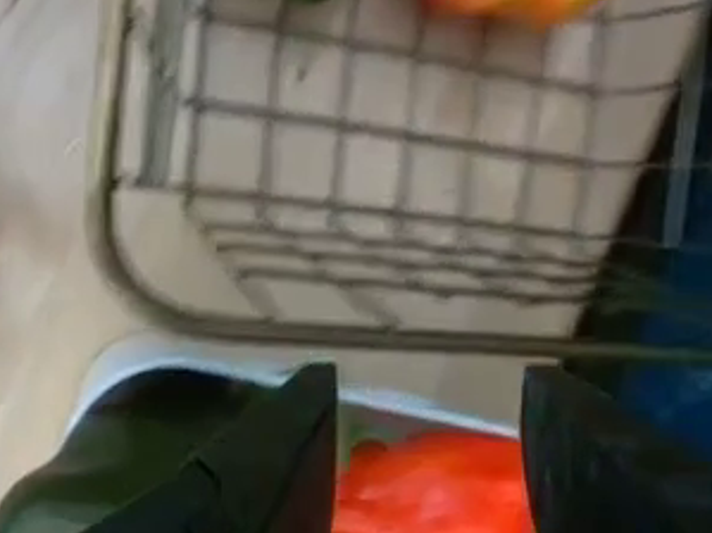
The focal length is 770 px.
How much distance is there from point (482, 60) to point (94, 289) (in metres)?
0.159

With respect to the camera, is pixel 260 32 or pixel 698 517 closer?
pixel 698 517

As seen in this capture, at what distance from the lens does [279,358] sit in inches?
10.49

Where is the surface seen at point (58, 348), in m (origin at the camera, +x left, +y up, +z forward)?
(0.095, -0.026, 0.243)

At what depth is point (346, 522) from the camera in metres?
0.214

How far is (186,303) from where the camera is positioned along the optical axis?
256 mm

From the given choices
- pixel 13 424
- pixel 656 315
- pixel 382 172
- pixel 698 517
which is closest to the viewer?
pixel 698 517

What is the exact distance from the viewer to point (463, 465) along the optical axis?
21.0cm

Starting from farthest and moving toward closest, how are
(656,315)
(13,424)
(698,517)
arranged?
(656,315), (13,424), (698,517)

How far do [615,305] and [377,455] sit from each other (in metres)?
0.141

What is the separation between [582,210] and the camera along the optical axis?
0.306 metres

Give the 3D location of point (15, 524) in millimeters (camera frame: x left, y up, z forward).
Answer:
(58, -44, 128)

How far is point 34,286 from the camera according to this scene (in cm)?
23.8

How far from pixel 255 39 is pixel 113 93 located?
0.050 m

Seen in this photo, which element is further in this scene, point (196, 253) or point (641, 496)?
point (196, 253)

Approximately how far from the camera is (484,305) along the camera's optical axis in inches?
11.64

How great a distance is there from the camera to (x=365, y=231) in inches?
10.84

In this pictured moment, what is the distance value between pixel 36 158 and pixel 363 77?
111mm

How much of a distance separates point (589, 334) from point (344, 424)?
0.454 feet

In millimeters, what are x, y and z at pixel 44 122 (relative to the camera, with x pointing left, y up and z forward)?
(96, 44, 234)

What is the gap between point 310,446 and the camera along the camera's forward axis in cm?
8.4

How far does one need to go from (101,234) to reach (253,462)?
18.6 cm

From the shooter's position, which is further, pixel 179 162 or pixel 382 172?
pixel 382 172
